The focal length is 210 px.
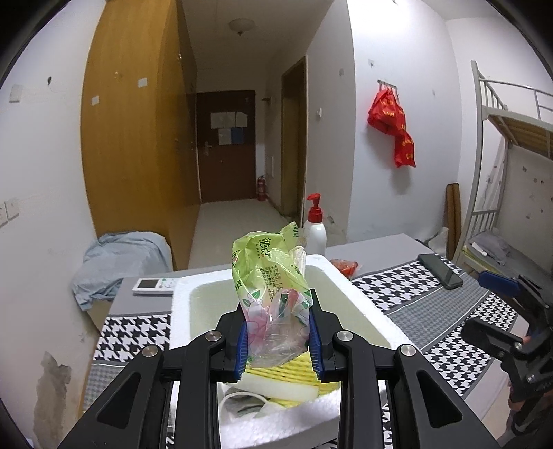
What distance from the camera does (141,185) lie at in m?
1.112

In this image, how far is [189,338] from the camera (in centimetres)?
14.1

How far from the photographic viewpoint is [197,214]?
9.857 feet

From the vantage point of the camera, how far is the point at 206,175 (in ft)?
11.626

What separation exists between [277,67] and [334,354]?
3470 mm

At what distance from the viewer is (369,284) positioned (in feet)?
1.485

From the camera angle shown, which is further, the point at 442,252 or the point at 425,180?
the point at 442,252

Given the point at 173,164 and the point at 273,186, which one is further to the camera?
the point at 273,186

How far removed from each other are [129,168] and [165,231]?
0.496m

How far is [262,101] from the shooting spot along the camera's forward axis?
125.90 inches

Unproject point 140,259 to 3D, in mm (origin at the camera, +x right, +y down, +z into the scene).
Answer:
(-744, 103, 975)

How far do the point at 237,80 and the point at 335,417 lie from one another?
4.145m

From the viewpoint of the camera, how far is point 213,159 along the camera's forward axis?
11.359 ft

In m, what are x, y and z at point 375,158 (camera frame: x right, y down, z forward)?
(0.709, -0.599, 1.354)

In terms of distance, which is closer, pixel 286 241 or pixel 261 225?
pixel 286 241

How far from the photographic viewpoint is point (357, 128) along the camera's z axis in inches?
48.30

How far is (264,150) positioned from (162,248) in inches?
116.32
